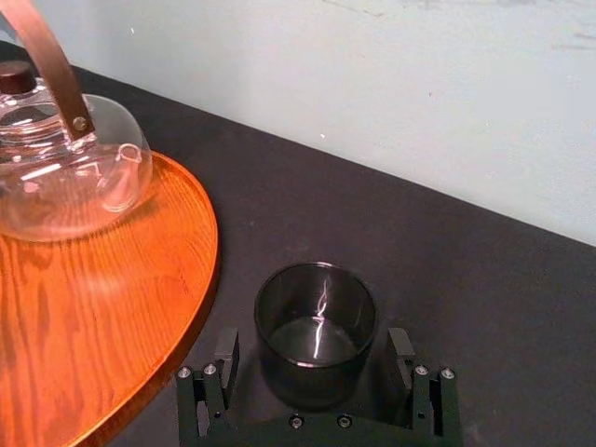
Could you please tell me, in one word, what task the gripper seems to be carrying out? Grasping
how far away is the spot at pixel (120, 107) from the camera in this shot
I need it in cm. Approximately 32 centimeters.
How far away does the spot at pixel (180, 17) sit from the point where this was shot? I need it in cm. Approximately 41 centimeters.
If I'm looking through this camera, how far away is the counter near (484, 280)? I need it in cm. Approximately 28 centimeters.
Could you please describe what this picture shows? A black gripper is positioned around a dark, shiny cup on a black surface, beside a round orange-brown wooden tray holding a clear glass teapot, with a pale wall behind.
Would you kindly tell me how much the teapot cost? Sorry, I can't tell its price.
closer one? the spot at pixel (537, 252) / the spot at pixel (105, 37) The spot at pixel (537, 252).
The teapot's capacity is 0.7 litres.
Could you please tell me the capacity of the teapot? The teapot's capacity is 0.7 litres.
